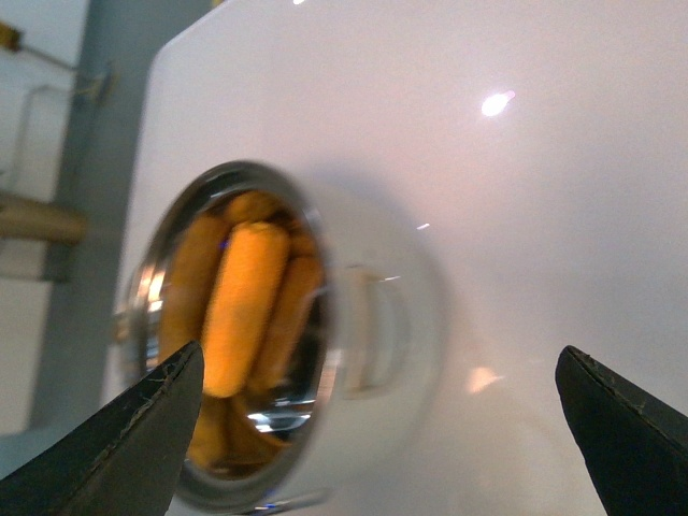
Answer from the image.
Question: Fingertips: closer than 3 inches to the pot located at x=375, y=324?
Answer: Nope

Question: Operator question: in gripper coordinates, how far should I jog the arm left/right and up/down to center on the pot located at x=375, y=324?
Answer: Right: 0.4 inches, down: 3.4 inches

